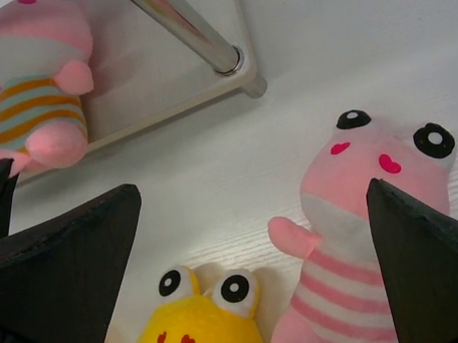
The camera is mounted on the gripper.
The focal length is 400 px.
**Question:** By how much, and which way, is the pink toy at 338,314 off to the side of the gripper? In metres, please. Leave out the unit. Use signs: + is left.
**Answer:** -0.055

